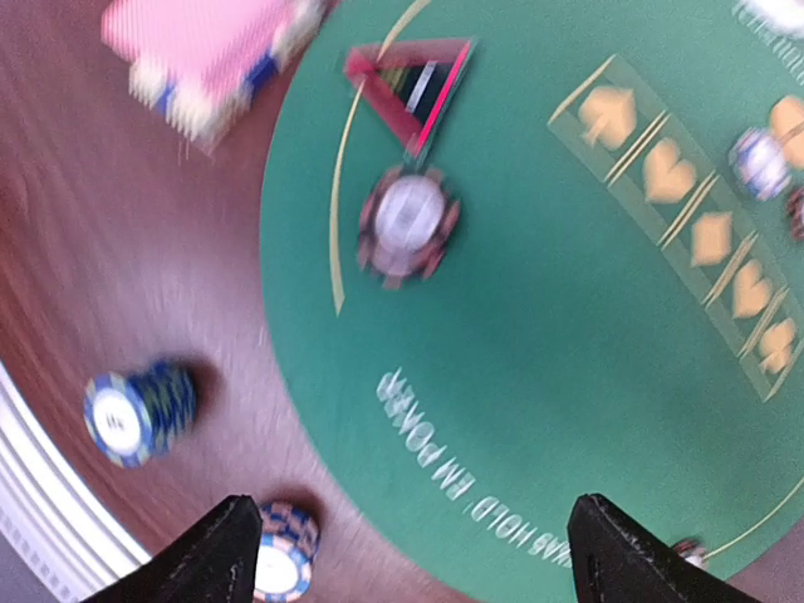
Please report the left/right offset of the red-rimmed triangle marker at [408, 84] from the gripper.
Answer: Left 0.2 cm.
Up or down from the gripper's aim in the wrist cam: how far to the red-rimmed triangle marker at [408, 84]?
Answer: Up 10.5 cm.
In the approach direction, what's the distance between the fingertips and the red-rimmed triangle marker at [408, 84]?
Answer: 14.2 cm.
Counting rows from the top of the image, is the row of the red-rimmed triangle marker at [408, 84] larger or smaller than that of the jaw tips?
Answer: Smaller.
